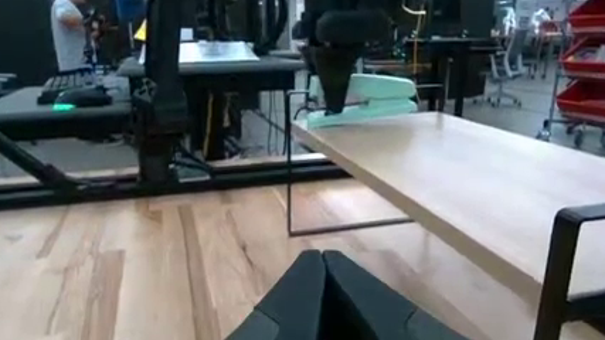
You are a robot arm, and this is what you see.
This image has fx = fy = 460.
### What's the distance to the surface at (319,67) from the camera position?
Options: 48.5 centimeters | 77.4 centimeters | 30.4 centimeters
48.5 centimeters

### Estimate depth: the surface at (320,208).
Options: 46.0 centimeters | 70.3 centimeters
70.3 centimeters

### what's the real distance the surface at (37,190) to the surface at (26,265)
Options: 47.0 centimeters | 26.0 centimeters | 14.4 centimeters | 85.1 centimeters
26.0 centimeters

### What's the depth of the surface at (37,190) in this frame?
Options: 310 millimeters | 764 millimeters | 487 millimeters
764 millimeters

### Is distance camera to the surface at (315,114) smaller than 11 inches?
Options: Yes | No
No

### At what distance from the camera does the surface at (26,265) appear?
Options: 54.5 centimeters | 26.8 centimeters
54.5 centimeters

